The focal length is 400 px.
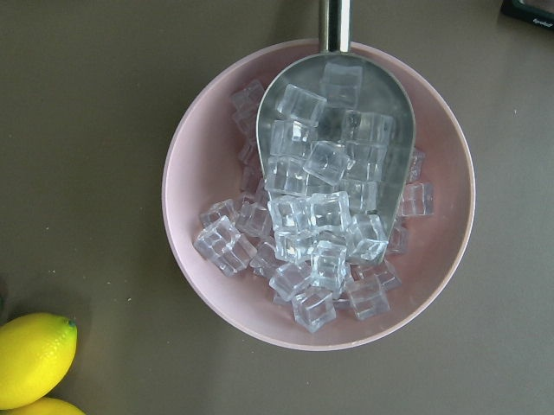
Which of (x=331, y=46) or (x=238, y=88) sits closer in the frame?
(x=331, y=46)

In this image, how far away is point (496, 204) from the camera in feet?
1.15

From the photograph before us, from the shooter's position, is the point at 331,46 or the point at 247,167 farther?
the point at 247,167

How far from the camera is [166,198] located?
0.26 metres

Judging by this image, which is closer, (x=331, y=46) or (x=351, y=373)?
(x=331, y=46)

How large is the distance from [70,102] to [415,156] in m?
0.30

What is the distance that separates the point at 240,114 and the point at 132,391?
273 mm

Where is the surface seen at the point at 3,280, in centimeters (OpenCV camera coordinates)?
(-25.3, 6.9, 36.8)

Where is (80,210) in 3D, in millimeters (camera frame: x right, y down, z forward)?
(-178, 4, 362)

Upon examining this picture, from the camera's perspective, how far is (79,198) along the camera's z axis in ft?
1.19

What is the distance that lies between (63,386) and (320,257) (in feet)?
0.93

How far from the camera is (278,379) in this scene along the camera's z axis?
0.37m

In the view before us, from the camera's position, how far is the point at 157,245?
0.36 meters

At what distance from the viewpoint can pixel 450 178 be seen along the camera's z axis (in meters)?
0.28

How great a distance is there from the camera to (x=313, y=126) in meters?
0.27

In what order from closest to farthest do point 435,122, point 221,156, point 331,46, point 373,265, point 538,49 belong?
point 331,46 → point 435,122 → point 373,265 → point 221,156 → point 538,49

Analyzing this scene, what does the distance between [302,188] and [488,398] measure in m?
0.27

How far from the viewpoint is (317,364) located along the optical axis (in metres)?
0.36

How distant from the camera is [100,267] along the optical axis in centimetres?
36.5

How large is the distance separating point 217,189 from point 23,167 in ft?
0.61

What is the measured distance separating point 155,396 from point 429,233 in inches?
11.22

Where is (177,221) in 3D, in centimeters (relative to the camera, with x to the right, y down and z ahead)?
(-6.8, 1.1, 27.2)

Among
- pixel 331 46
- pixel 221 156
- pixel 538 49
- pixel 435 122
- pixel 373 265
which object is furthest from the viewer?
pixel 538 49
